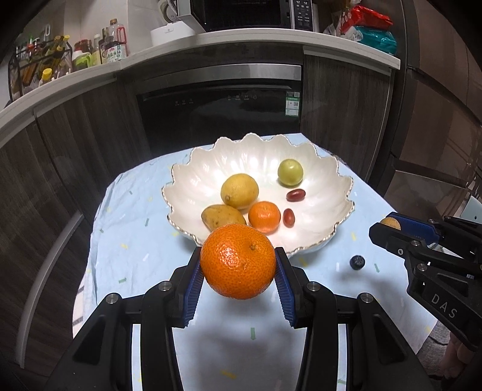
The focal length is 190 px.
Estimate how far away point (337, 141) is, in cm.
55.7
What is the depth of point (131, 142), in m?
0.624
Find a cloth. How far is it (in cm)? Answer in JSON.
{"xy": [235, 345], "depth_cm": 15.4}
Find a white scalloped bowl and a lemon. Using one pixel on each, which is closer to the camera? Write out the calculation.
White scalloped bowl: at (195, 188), depth ~ 30.6 cm
Lemon: at (240, 190), depth ~ 26.2 cm
Compare the depths: 26.2 < 30.6
Answer: lemon
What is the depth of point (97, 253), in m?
0.235
